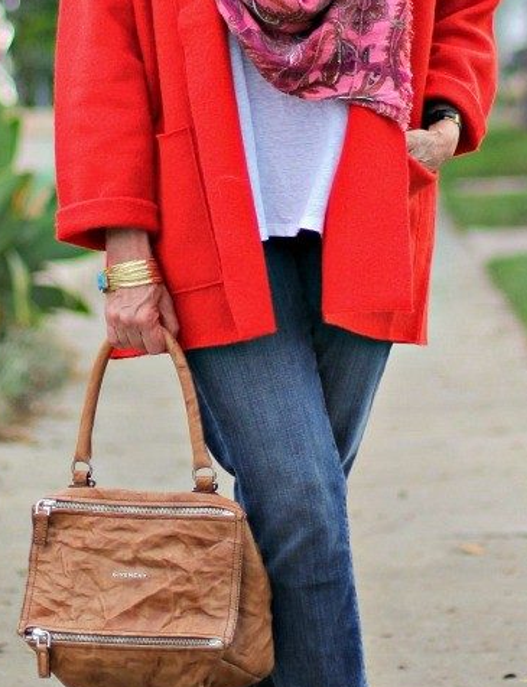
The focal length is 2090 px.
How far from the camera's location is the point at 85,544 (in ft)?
10.3

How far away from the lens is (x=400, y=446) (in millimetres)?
6977

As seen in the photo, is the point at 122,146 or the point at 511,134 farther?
the point at 511,134

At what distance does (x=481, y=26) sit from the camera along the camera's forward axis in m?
3.45

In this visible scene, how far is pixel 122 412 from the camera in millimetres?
7630

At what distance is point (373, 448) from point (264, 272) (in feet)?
12.7

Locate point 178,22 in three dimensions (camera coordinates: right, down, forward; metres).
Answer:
(-0.13, -0.48, 3.13)

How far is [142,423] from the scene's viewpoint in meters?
7.38

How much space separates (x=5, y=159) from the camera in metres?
8.11

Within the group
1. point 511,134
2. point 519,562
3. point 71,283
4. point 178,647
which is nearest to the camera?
point 178,647

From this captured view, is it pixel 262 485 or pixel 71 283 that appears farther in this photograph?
pixel 71 283

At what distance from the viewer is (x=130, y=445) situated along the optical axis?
6.98m

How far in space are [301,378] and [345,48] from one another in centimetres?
50

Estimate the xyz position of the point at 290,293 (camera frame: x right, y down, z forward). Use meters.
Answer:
(0.04, -0.08, 3.20)

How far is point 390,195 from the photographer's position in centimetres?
314

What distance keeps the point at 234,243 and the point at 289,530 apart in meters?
0.45

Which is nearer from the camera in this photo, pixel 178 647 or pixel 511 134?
pixel 178 647

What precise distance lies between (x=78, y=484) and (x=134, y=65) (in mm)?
645

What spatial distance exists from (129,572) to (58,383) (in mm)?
5015

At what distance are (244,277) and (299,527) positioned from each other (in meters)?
0.39

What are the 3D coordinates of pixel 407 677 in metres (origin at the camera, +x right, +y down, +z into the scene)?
(0.31, 0.72, 4.55)

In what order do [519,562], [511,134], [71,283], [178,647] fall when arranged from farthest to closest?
[511,134] → [71,283] → [519,562] → [178,647]

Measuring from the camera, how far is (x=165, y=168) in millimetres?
3155
